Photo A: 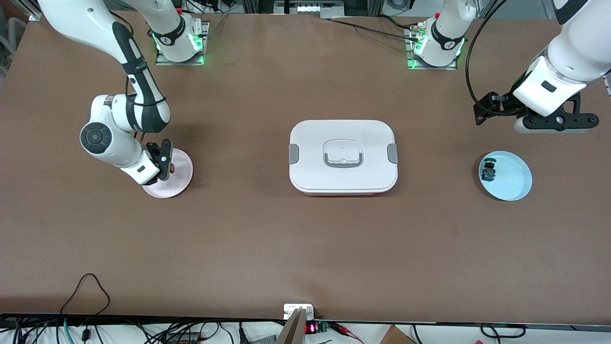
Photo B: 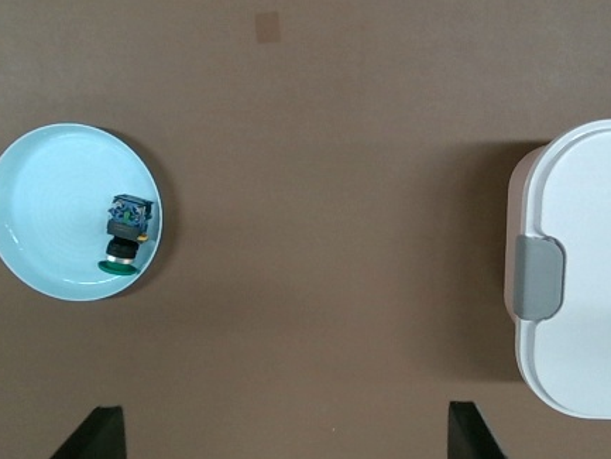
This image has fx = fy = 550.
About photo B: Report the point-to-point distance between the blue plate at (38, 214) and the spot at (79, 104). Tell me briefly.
12.4 cm
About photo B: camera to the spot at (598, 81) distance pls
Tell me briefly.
About 52.2 cm from the camera.
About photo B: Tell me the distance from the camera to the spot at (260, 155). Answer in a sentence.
It's about 56.2 cm away.
